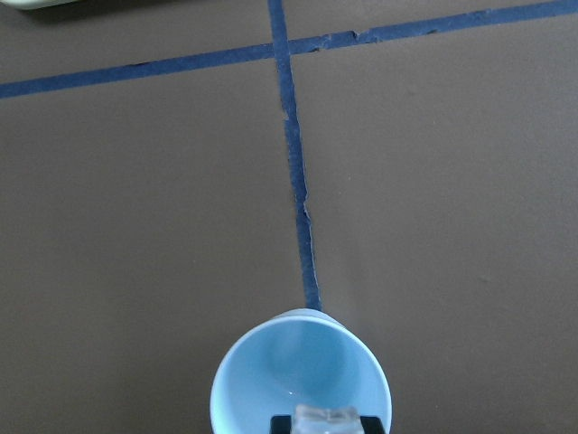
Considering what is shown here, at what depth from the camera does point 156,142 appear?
0.275 meters

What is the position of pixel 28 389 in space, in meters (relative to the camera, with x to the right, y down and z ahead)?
(-0.170, 0.113, 0.270)

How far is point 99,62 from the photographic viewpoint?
0.280 m

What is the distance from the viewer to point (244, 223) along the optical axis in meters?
0.269

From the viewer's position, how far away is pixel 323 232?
26.5 cm

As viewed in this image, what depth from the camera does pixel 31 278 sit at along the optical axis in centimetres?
27.4

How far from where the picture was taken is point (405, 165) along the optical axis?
0.869 ft

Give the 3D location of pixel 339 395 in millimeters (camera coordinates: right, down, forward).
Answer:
(28, 104, 241)

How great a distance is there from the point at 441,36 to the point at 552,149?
0.327 ft

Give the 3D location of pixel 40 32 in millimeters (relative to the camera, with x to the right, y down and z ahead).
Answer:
(-170, -125, 283)

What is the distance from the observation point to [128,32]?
28.0cm

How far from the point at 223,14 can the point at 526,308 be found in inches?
10.60

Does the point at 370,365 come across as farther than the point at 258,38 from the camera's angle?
No

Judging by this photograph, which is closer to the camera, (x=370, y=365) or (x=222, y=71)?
(x=370, y=365)

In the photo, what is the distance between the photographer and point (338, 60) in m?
0.271

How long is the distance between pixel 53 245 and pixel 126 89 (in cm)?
11.4

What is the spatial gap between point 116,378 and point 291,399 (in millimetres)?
113

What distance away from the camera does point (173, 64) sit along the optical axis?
0.908 feet

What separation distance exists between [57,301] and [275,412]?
15.8 centimetres

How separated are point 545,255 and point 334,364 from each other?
0.146m
